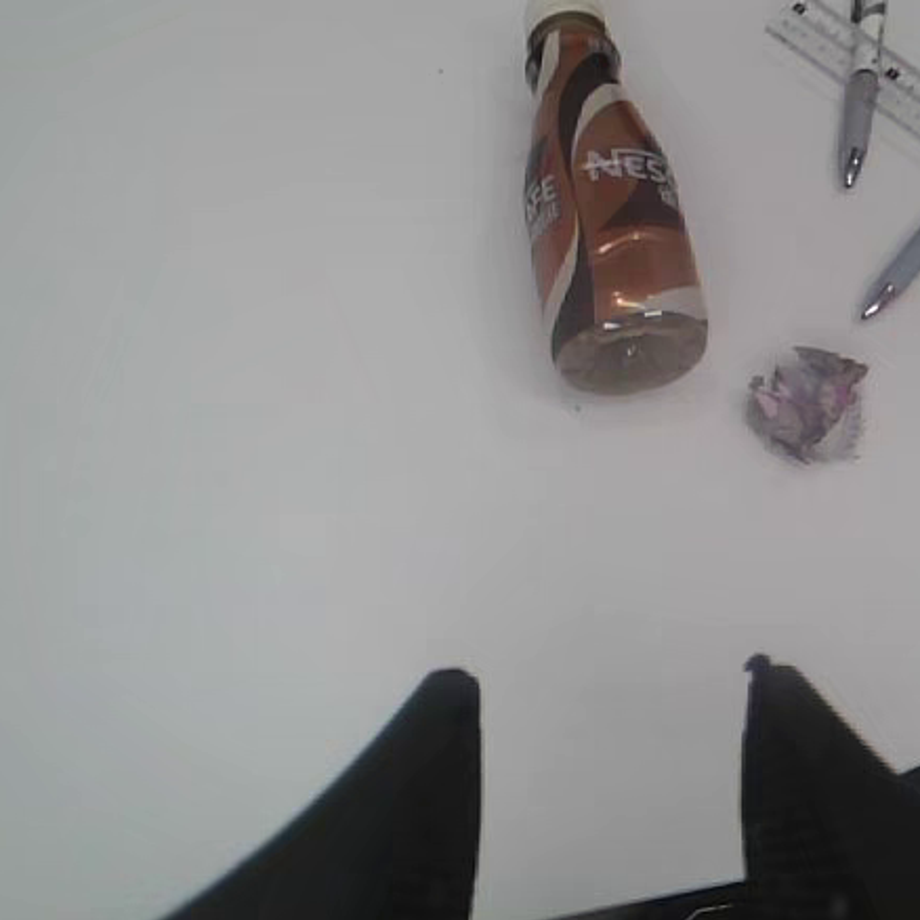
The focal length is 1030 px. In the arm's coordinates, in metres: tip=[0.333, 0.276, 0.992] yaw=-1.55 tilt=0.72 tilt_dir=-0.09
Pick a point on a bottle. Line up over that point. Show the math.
Bottle: at (616, 272)
Spot straight below the gripper: (534, 808)
Gap right in the image ≈ 0.020 m
Gap up in the image ≈ 0.169 m
Image right, in the arm's axes = (cos(yaw), sin(yaw)) = (cos(-1.55), sin(-1.55)) = (0.021, -1.000)
Image up, in the arm's axes = (-sin(yaw), cos(yaw)) = (1.000, 0.021)
Move = gap right * image right + gap up * image up = 0.020 * (0.021, -1.000) + 0.169 * (1.000, 0.021) = (0.169, -0.016) m
Goal = tip + move = (0.333, 0.276) + (0.169, -0.016) = (0.502, 0.260) m
Length of the move = sqrt(0.169^2 + (-0.016)^2) = 0.170 m
Lined up to begin with (within 0.02 m)? 0.170 >= 0.02, so no
